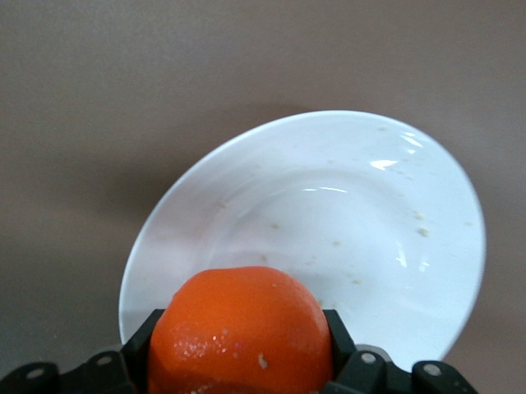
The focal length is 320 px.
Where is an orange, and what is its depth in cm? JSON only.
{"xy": [242, 330], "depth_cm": 10.6}
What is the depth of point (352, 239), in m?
0.204
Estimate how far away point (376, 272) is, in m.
0.210
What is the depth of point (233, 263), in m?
0.194
